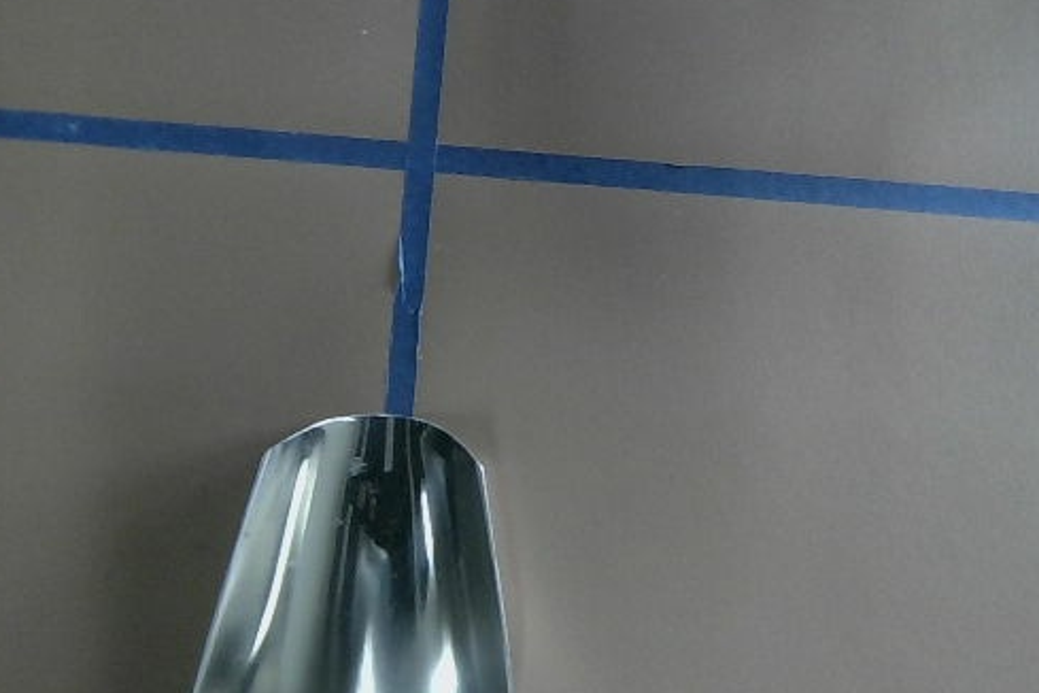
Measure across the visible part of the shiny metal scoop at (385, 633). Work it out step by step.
Actual span ≈ 9.1 cm
Edges: (211, 633), (504, 633)
Apparent span = 504 - 211 = 293 px
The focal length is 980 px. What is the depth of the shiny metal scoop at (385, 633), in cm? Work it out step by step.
Depth = focal length * actual span / apparent span = 980 * 9.1 / 293 = 30.4 cm
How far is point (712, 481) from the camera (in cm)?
34.1
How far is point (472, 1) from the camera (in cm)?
34.4
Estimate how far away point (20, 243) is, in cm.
33.5
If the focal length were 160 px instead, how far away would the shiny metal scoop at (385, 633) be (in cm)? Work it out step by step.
Depth = focal length * actual span / apparent span = 160 * 9.1 / 293 = 5.0 cm
